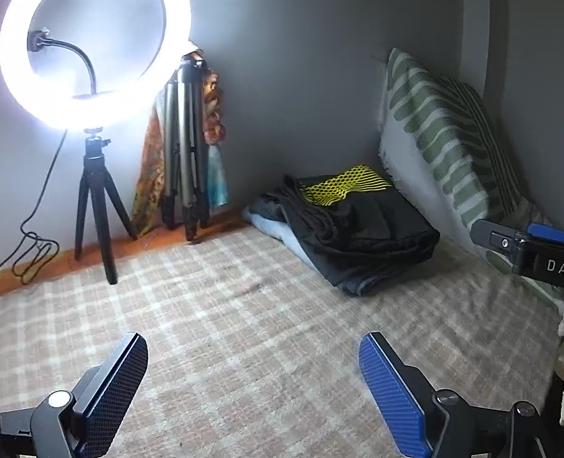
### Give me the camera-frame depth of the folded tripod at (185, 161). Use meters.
0.431 m

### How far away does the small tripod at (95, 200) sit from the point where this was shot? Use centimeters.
34.5 cm

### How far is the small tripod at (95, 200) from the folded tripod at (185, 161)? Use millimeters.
144 mm

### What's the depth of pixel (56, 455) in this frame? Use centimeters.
3.7 cm

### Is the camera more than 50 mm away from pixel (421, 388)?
yes

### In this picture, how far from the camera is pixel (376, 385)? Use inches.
3.6 in

